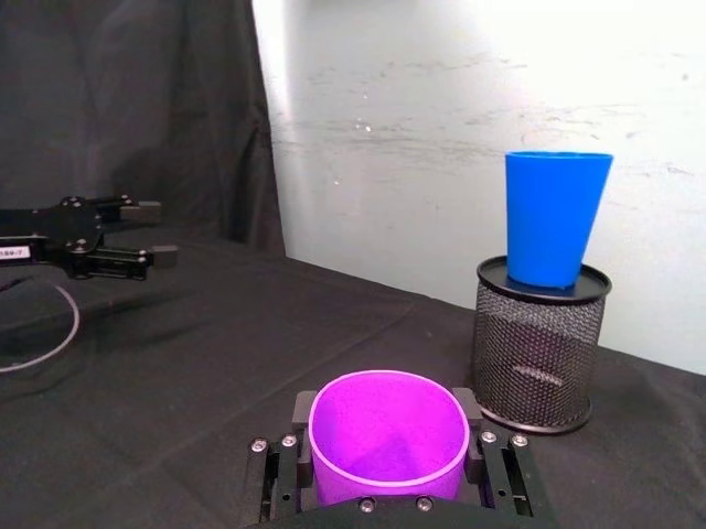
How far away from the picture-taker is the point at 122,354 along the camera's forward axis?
38.4 centimetres

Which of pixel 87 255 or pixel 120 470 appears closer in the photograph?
pixel 120 470

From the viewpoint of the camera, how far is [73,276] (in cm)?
32.8

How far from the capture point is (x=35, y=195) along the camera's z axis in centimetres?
71.5

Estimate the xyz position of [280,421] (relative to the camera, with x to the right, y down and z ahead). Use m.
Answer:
(-0.049, 0.108, 0.299)

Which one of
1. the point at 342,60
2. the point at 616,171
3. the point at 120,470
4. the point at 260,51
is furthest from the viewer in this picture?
the point at 260,51

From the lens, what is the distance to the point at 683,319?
1.971ft

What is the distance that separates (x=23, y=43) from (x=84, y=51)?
80mm

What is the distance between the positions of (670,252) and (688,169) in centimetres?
11.3

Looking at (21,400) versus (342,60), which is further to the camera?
(342,60)

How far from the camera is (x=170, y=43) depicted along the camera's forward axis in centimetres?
78.2

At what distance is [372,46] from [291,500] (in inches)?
32.93

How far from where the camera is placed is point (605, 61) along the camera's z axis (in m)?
0.583

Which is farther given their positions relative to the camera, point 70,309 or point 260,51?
point 260,51

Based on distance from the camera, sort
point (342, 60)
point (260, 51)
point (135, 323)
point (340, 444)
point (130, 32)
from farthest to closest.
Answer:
point (260, 51), point (342, 60), point (130, 32), point (135, 323), point (340, 444)

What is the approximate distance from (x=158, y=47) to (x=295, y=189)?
397 mm

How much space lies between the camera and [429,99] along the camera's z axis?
76.0 centimetres

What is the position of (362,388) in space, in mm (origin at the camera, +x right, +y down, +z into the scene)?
(4, 46, 161)

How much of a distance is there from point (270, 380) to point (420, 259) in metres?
0.557

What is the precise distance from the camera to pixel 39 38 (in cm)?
68.1

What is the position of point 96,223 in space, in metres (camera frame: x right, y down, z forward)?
(-0.209, -0.034, 0.352)

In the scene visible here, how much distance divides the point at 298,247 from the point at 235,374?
739 mm

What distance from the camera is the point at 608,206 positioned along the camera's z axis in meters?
0.624
